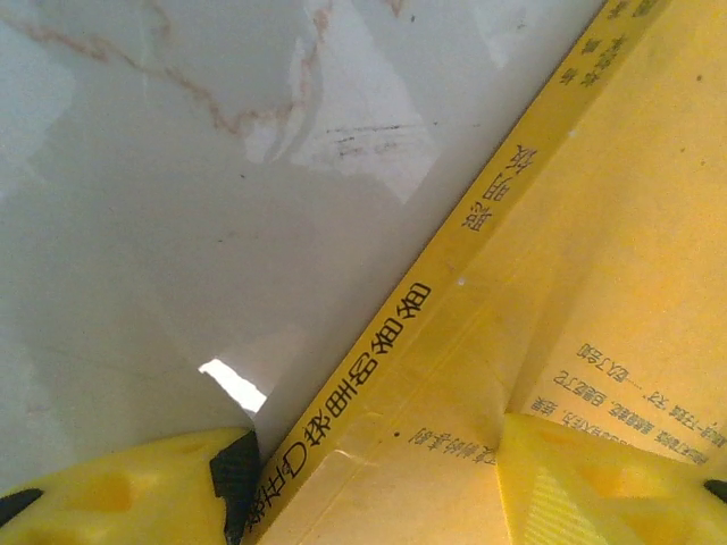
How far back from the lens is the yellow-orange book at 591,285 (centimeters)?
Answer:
approx. 8.9 cm
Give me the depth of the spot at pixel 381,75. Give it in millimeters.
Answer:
approx. 63 mm
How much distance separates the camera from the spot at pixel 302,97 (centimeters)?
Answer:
approx. 6.1 cm
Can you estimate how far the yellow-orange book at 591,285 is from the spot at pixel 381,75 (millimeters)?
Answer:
approx. 59 mm
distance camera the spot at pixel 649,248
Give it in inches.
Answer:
approx. 3.5 in
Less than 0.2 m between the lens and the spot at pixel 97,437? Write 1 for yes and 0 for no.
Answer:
1
